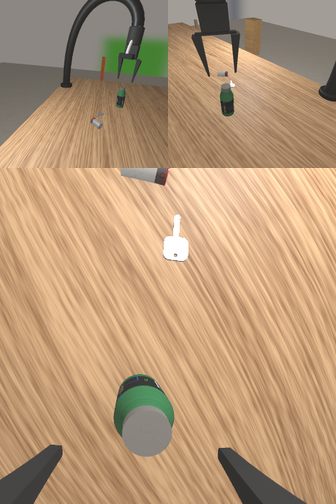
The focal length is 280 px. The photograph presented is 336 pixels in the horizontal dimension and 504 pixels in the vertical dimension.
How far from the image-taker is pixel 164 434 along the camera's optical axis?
0.161 meters

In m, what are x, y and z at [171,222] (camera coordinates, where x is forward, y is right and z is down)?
(0.284, 0.005, -0.122)

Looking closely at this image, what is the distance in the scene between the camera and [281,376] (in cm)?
29.8

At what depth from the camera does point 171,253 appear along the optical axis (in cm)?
27.9

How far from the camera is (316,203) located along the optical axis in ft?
1.023

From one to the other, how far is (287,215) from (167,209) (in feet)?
0.497

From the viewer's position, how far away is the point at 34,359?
10.31 inches

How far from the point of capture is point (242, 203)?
0.296 meters

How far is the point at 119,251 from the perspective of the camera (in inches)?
10.85

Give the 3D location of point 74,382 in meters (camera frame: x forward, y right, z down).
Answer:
(0.267, -0.094, 0.047)

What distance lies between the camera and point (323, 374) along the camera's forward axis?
0.307 meters

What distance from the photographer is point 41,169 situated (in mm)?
264

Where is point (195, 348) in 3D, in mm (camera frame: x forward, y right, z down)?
(285, 29, 13)
